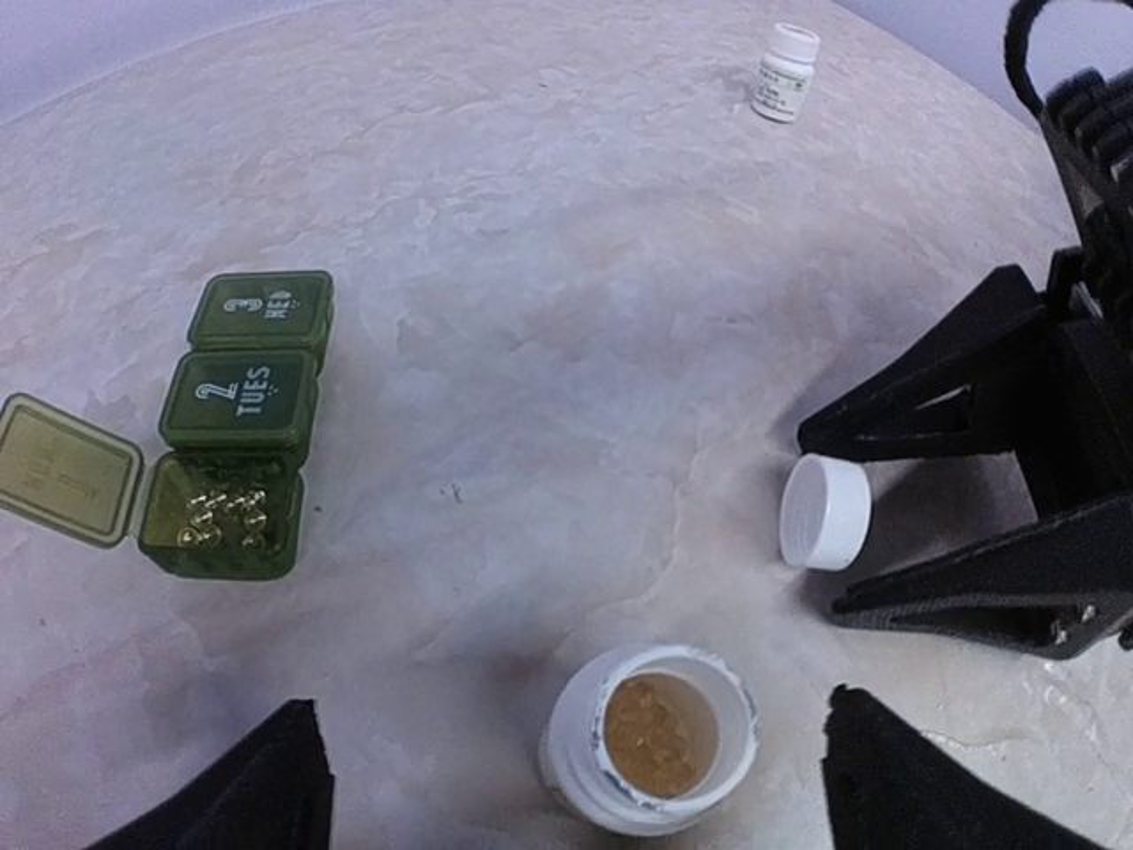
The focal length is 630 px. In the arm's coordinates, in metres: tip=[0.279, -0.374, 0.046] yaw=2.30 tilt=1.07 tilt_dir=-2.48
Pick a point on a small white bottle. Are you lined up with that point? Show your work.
Small white bottle: at (788, 61)
Where the gripper would land if lowered straight down: (575, 735)
Offset right in the picture ~ 0.117 m
Offset up in the picture ~ 0.295 m
Picture right, in the arm's axes = (cos(yaw), sin(yaw)) = (cos(2.30), sin(2.30)) = (-0.666, 0.746)
Picture up, in the arm's axes = (-sin(yaw), cos(yaw)) = (-0.746, -0.666)
Move = offset right * picture right + offset up * picture up = 0.117 * (-0.666, 0.746) + 0.295 * (-0.746, -0.666) = (-0.298, -0.109) m
Target = tip + move = (0.279, -0.374) + (-0.298, -0.109) = (-0.019, -0.483) m
Length of the move = sqrt((-0.298)**2 + (-0.109)**2) = 0.317 m
Lined up (within 0.02 m)? 0.317 >= 0.02, so no
